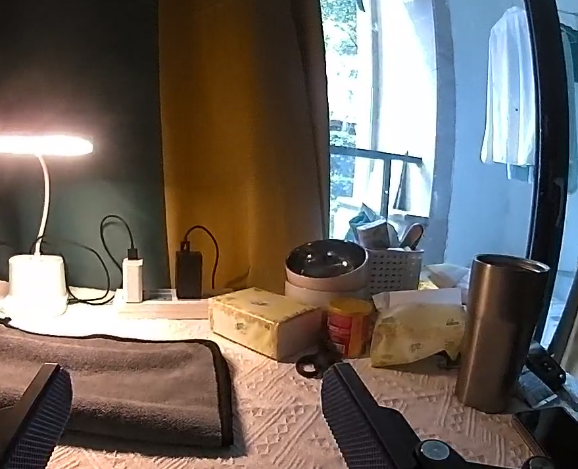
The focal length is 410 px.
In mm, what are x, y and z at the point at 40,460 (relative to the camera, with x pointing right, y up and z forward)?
(-56, -54, 72)

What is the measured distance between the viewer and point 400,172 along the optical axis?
100.87 inches

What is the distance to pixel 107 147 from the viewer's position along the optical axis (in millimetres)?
583

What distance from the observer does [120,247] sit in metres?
0.616

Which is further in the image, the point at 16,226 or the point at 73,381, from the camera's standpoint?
the point at 16,226

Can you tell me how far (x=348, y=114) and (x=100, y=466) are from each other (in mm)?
2538

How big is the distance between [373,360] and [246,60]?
0.457 meters

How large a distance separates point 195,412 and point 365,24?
8.746 ft

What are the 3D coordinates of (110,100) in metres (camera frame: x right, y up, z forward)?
(-0.272, 0.218, 0.573)

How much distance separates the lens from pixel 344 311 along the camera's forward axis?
0.490 m

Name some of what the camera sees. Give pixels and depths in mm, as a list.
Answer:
- tissue box (262, 332): 475 mm

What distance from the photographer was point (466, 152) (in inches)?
89.52

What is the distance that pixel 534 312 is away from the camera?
34.9cm

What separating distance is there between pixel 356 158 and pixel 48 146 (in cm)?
223.5

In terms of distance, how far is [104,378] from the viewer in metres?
0.356

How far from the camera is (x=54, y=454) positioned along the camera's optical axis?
243mm

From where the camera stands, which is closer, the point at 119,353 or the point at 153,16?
the point at 119,353

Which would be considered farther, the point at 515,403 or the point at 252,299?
the point at 252,299
